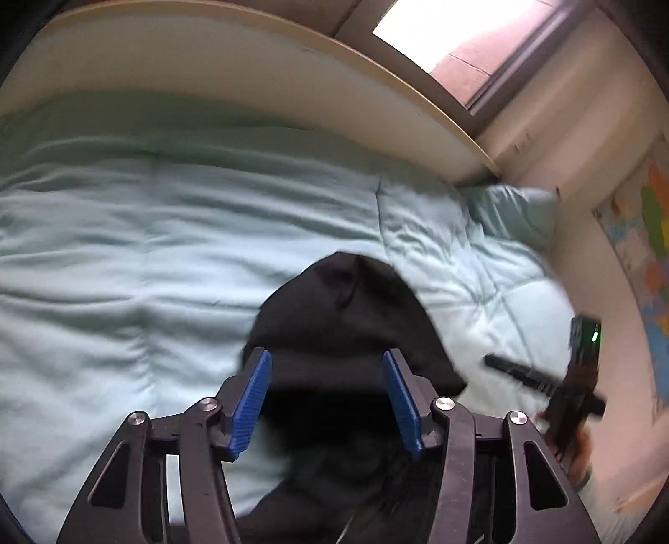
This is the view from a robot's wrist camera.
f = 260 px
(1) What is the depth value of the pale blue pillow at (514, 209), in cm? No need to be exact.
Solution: 52 centimeters.
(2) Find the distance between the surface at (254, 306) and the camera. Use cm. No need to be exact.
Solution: 18 centimeters.
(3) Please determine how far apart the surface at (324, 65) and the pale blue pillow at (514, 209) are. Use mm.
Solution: 565 millimeters.
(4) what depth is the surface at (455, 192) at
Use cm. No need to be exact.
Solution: 55 centimeters.
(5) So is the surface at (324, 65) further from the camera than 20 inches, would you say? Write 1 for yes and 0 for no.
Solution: 0
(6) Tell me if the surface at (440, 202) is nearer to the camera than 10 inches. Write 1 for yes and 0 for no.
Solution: 0
